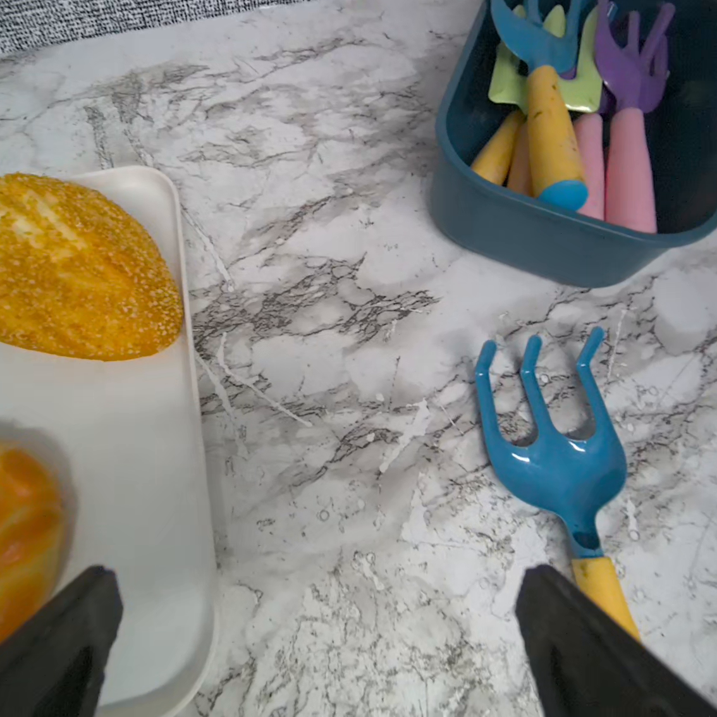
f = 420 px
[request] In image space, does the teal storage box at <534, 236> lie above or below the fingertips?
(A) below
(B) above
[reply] B
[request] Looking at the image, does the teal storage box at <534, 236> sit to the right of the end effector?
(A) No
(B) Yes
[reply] B
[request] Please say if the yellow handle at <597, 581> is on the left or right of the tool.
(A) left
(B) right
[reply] B
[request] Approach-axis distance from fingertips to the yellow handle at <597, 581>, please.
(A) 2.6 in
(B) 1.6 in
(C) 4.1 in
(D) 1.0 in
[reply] A
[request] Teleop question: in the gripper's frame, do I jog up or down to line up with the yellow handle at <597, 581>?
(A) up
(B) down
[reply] B
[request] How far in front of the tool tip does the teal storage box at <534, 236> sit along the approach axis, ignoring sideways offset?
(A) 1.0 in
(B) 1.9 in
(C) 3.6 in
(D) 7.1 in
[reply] D
